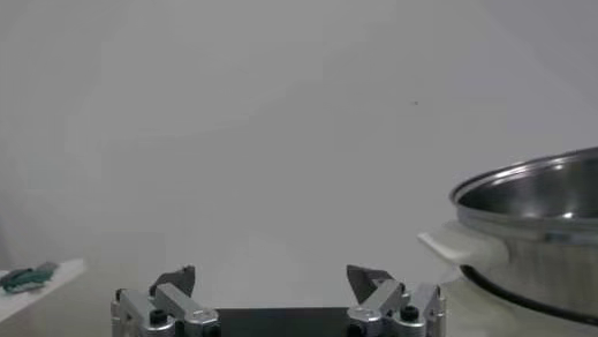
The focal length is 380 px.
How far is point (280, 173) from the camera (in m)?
0.654
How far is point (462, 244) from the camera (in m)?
0.320
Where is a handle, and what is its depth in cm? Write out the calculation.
Location: (464, 247)
Opposite edges: (429, 233), (504, 263)
Size in the image = √((504 − 429)² + (263 − 233)²) = 81 px
Actual size ≈ 7.1 cm
Distance = focal length × actual size ÷ size in the image = 380 × 7.1 ÷ 81 = 33.3 cm
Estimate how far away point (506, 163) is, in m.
0.600
